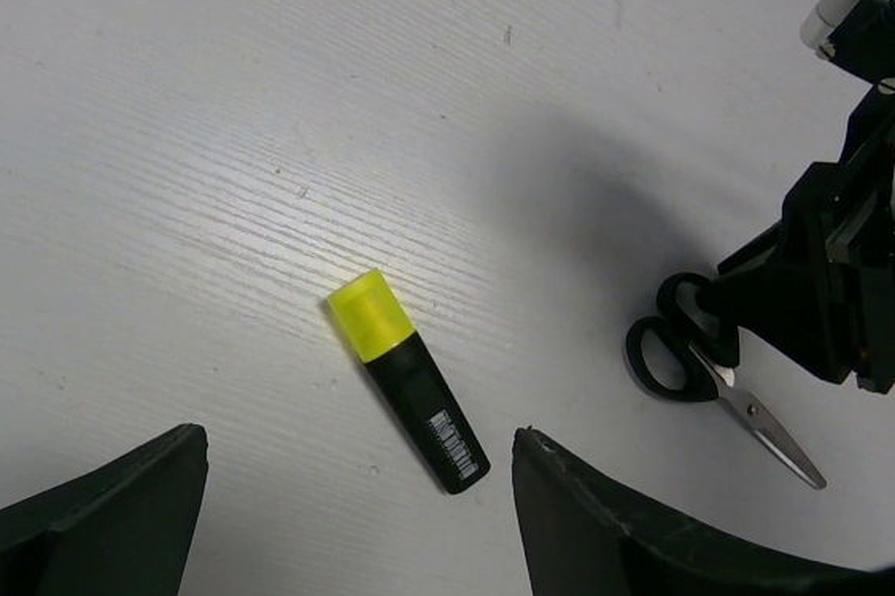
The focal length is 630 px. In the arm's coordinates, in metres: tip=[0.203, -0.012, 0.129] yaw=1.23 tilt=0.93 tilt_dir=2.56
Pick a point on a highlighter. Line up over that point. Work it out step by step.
Highlighter: at (407, 380)
Where the gripper would land: (281, 411)
Error right in the image ≈ 0.051 m
Error up in the image ≈ 0.013 m
Image right, in the arm's axes = (cos(yaw), sin(yaw)) = (cos(1.23), sin(1.23)) = (0.334, 0.942)
Image up, in the arm's axes = (-sin(yaw), cos(yaw)) = (-0.942, 0.334)
Move = error right · image right + error up · image up = 0.051 · (0.334, 0.942) + 0.013 · (-0.942, 0.334) = (0.005, 0.052) m
Target = tip + move = (0.203, -0.012) + (0.005, 0.052) = (0.208, 0.040) m
Distance to move = √(0.005² + 0.052²) = 0.052 m
Lined up to begin with (within 0.02 m)? 0.052 ≥ 0.02, so no
